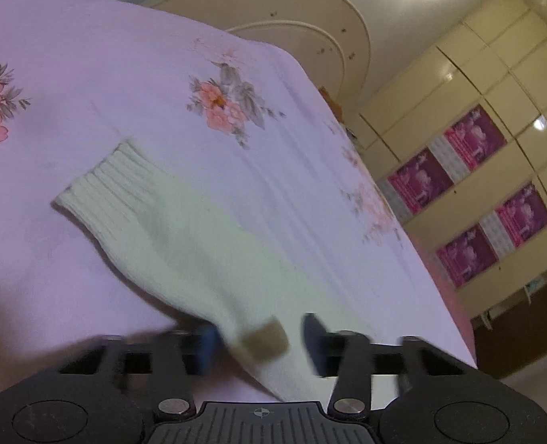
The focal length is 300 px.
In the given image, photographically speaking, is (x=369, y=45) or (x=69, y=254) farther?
(x=369, y=45)

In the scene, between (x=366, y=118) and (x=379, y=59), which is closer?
(x=379, y=59)

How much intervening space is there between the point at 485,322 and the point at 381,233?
9.521 feet

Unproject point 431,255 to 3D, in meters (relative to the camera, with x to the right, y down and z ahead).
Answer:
(1.364, 0.266, 2.334)

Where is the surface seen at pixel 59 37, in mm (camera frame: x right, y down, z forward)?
(-145, -134, 138)

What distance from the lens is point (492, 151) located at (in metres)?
1.91

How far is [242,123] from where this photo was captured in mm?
268

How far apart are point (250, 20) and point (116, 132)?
996mm

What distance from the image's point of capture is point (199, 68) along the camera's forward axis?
9.88 inches

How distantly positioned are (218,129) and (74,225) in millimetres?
153

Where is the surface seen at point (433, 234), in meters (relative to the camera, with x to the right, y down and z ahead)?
(1.361, 0.082, 2.300)

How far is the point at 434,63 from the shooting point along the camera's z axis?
2014mm

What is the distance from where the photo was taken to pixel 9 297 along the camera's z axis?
72 millimetres

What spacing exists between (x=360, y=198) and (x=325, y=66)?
4.456ft

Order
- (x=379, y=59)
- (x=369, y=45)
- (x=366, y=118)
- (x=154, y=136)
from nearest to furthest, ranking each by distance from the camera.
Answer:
(x=154, y=136) → (x=369, y=45) → (x=379, y=59) → (x=366, y=118)

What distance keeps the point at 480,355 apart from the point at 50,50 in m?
3.81

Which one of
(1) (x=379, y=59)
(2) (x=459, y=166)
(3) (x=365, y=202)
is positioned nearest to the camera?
(3) (x=365, y=202)

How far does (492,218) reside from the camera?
2.00 m

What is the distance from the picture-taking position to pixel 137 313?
111 mm

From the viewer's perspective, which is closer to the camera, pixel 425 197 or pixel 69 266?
pixel 69 266

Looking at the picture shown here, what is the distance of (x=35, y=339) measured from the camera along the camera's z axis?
73 millimetres

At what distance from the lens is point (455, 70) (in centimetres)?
193.2

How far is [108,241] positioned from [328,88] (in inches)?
71.84
